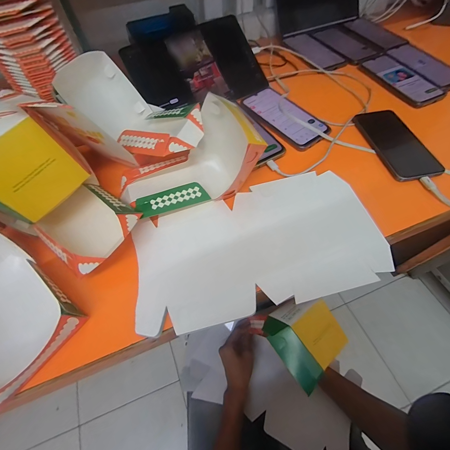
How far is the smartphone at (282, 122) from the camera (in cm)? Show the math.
Opposite edges: (253, 94), (317, 141)
Real size across the view ~ 15.1 cm
Size in the image = sqrt((317 - 253)**2 + (141 - 94)**2) = 79 px
Focal length ~ 240 px
Depth = focal length * real size / size in the image = 240 * 15.1 / 79 = 45.9 cm
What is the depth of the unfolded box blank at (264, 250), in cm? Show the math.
Opposite edges: (134, 313), (389, 245)
Real size across the view ~ 35.1 cm
Size in the image = sqrt((389 - 134)**2 + (313 - 245)**2) = 264 px
Depth = focal length * real size / size in the image = 240 * 35.1 / 264 = 31.9 cm
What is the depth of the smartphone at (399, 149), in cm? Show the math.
Opposite edges: (352, 119), (444, 172)
Real size across the view ~ 18.3 cm
Size in the image = sqrt((444 - 352)**2 + (172 - 119)**2) = 106 px
Depth = focal length * real size / size in the image = 240 * 18.3 / 106 = 41.4 cm
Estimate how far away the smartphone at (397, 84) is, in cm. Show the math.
Opposite edges: (367, 61), (434, 102)
Real size across the view ~ 16.6 cm
Size in the image = sqrt((434 - 367)**2 + (102 - 61)**2) = 79 px
Depth = focal length * real size / size in the image = 240 * 16.6 / 79 = 50.4 cm
